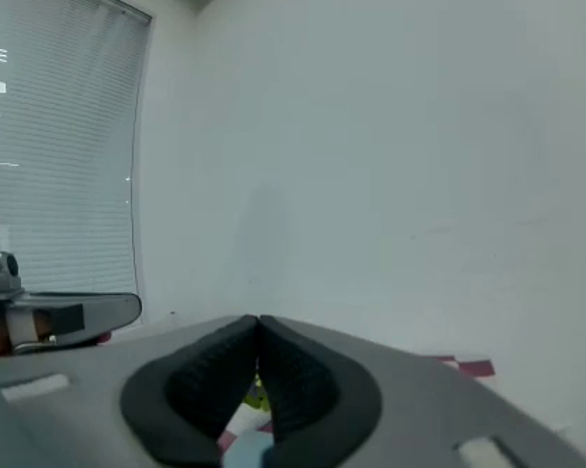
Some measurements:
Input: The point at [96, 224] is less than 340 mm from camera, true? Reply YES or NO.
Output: NO.
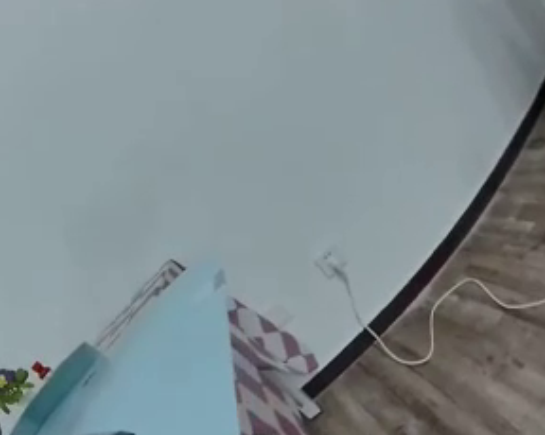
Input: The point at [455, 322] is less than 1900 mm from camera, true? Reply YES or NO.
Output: YES.
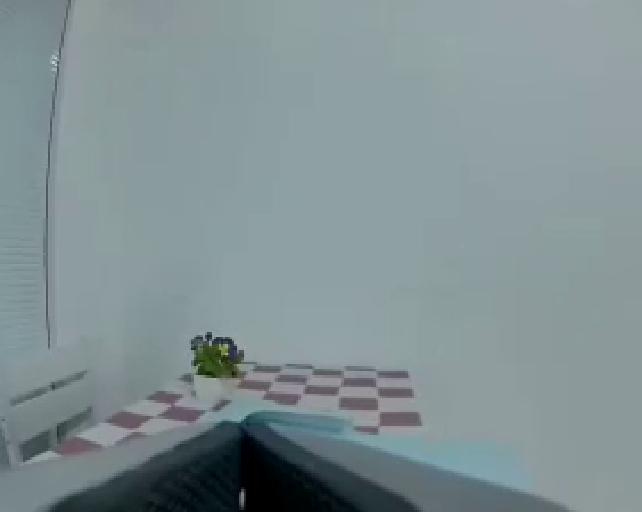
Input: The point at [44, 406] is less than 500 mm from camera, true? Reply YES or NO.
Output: NO.
